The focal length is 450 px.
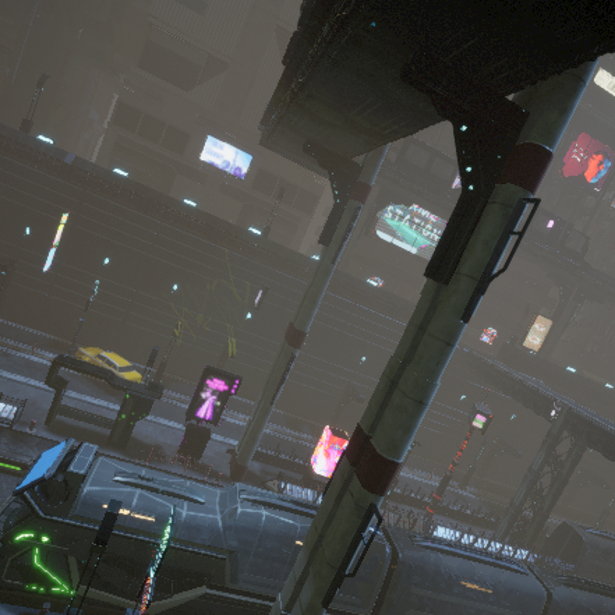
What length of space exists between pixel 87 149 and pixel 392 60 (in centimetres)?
6255

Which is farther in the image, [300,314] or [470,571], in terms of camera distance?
[300,314]

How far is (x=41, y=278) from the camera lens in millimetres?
35438

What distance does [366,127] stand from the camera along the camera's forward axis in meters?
18.8

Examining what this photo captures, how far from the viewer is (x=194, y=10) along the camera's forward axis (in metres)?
47.4

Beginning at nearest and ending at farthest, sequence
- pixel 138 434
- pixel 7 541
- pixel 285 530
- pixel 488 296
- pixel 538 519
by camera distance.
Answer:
pixel 7 541
pixel 285 530
pixel 138 434
pixel 538 519
pixel 488 296

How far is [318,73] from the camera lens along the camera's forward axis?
15.4 m

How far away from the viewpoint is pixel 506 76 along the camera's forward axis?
10684 mm

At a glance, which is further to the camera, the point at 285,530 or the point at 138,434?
the point at 138,434

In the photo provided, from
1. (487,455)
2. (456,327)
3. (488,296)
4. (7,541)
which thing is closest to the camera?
(456,327)

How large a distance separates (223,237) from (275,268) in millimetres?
5101

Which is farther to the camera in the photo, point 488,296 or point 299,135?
point 488,296

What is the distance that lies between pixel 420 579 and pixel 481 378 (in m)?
26.1

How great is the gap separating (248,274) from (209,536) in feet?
80.9

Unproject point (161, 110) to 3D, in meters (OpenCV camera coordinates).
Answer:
(-15.67, -20.98, 48.28)

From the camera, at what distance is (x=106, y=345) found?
1481 inches

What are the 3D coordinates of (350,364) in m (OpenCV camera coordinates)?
(4.10, 5.47, 42.19)

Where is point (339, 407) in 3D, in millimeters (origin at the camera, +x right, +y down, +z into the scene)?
(3057, 9614, 42321)

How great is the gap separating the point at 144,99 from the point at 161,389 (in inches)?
1406

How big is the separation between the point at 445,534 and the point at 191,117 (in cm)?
4640

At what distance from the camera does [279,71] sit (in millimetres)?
49832

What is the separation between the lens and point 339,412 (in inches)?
1656

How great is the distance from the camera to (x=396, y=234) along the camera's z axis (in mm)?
51172
